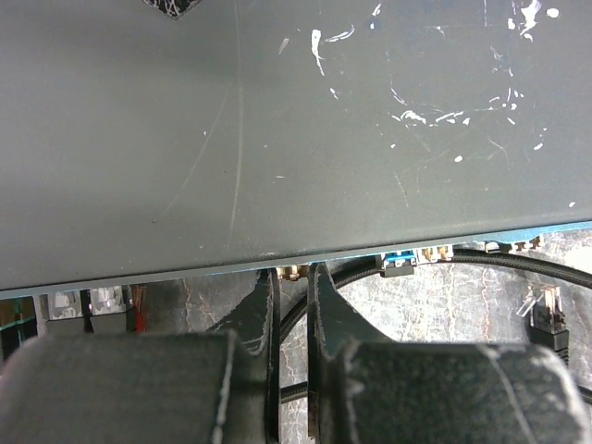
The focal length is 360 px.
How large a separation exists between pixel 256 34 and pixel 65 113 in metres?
0.07

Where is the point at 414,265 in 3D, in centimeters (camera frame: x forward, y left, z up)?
(13.6, -4.3, -1.6)

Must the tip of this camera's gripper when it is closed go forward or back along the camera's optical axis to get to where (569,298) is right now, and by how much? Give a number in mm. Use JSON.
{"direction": "forward", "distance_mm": 25}

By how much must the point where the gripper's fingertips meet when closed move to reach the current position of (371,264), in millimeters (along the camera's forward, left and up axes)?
(13, -33, 1)

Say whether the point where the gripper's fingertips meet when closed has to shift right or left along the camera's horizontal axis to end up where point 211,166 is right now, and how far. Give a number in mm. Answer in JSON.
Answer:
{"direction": "left", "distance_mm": 28}

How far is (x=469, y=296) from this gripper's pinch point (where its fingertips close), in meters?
0.09

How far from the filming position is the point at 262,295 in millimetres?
105

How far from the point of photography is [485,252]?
0.525ft

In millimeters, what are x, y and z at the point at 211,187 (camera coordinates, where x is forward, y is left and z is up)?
(120, 30, 12)

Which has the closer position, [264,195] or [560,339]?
[264,195]

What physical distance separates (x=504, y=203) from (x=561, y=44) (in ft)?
0.21

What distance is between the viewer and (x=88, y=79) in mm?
118

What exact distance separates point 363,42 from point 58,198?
11.6 centimetres

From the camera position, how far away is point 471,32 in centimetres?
13.1

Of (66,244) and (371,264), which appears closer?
(66,244)

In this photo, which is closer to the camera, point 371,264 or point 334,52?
point 334,52

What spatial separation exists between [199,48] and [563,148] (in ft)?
0.44

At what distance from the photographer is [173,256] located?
0.388ft

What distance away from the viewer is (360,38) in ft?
0.42

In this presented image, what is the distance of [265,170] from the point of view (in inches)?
4.81

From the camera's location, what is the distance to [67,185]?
11.6 centimetres

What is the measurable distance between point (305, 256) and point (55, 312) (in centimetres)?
9.0

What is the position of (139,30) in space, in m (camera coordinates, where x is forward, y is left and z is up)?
(0.120, 0.054, 0.065)

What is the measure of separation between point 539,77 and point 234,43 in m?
0.11

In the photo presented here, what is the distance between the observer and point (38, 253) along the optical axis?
0.12m
